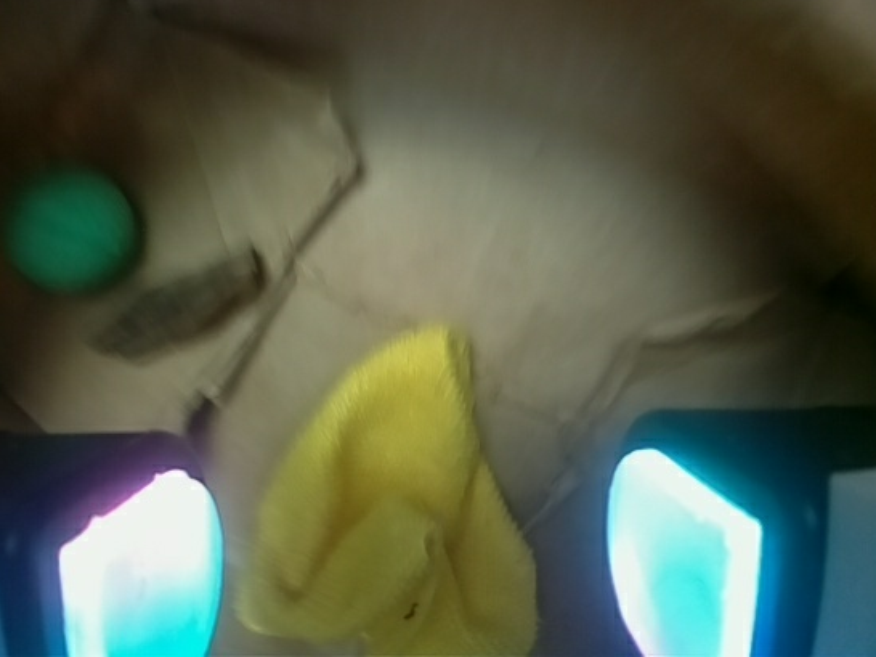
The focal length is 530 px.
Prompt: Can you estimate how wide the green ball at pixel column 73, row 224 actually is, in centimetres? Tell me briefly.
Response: About 3.8 centimeters.

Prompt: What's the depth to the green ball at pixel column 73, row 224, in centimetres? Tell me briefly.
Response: Roughly 15.3 centimeters from the viewpoint.

